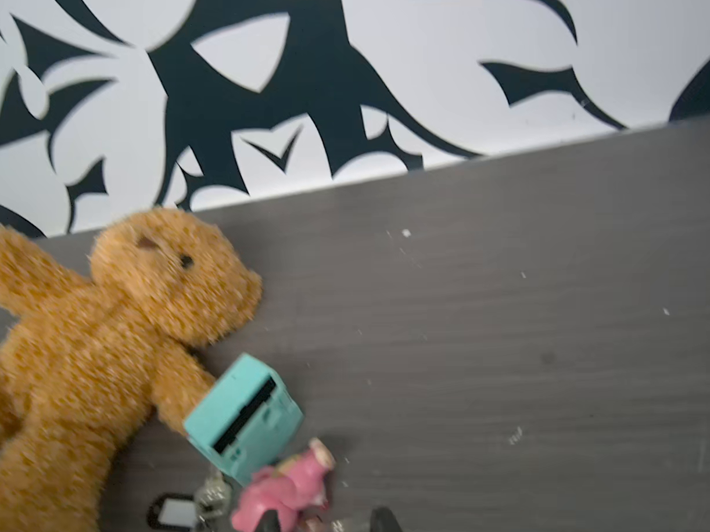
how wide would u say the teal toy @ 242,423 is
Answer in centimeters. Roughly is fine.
7 cm

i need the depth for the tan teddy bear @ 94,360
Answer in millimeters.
282 mm

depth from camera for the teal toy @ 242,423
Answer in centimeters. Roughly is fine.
24 cm

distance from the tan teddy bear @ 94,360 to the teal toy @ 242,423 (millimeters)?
125 mm

